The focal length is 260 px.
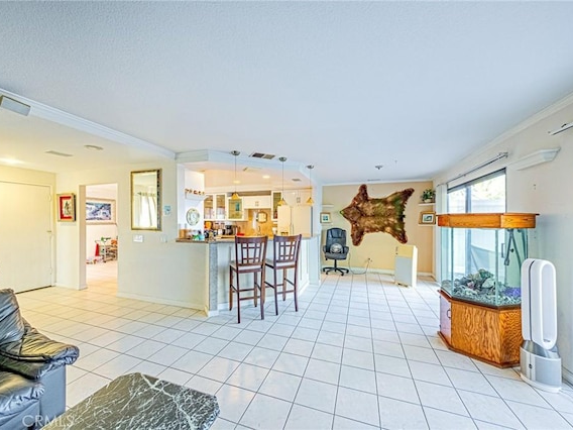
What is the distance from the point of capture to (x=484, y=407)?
6.37 feet

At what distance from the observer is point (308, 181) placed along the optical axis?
557cm

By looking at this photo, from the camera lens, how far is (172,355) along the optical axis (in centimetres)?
255

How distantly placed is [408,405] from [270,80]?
8.43 ft

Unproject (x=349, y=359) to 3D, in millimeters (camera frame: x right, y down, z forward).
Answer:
(608, 1410, 2553)

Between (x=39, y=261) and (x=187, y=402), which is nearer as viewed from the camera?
(x=187, y=402)

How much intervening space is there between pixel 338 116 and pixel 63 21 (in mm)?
2069

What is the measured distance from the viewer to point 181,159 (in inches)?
154

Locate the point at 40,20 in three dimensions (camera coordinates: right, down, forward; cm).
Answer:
(-124, -98, 126)

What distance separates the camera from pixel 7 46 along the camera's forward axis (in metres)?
1.44

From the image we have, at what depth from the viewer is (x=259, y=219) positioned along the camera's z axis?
296 inches

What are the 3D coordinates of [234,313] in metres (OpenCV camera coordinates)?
(-0.76, 1.42, 3.71)

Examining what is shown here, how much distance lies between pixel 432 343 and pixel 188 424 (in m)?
2.76

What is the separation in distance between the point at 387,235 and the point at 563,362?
4.43 metres

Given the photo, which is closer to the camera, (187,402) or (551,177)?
(187,402)

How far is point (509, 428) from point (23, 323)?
3.51 metres

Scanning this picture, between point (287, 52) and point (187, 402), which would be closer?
point (187, 402)

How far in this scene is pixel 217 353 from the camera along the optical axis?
260 cm

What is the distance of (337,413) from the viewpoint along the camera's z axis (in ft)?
6.05

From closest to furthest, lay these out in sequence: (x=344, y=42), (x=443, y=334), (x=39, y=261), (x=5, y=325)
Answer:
1. (x=344, y=42)
2. (x=5, y=325)
3. (x=443, y=334)
4. (x=39, y=261)

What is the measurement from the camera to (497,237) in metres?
2.62

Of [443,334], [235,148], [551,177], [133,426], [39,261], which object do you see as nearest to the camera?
[133,426]

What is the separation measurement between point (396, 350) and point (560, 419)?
1.16 metres
